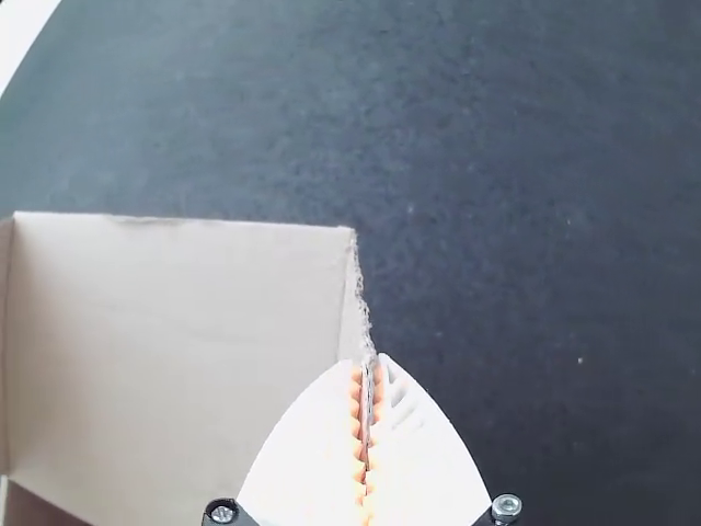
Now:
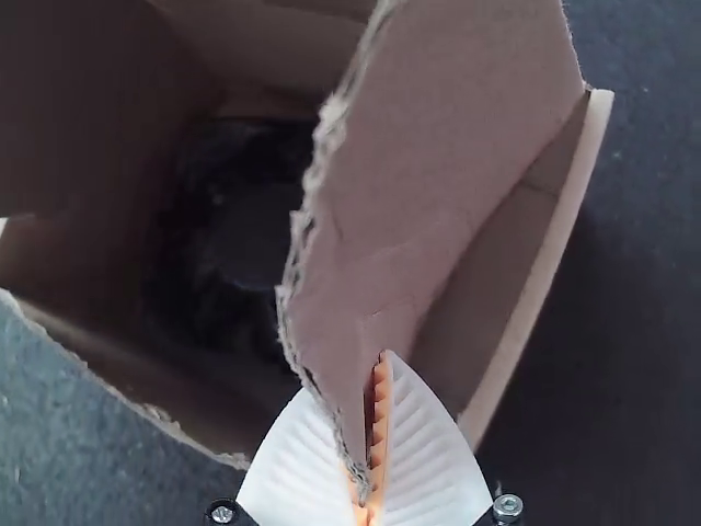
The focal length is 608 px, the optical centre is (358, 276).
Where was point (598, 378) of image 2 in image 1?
out of view
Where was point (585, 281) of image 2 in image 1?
out of view
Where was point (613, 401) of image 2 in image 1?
out of view
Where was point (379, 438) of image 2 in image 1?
moved
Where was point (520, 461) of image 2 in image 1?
out of view
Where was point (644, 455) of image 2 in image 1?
out of view
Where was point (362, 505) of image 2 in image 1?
moved
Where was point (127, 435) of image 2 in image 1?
out of view
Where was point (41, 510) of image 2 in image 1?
out of view
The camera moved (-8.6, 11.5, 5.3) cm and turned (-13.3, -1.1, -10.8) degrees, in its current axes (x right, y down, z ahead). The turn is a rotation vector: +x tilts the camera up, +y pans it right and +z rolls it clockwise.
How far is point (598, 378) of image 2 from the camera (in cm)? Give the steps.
Match in image 1: out of view, so can't triangulate
Depth ~ 20.6 cm
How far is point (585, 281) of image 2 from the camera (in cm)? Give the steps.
Match in image 1: out of view, so can't triangulate
Depth ~ 21.6 cm
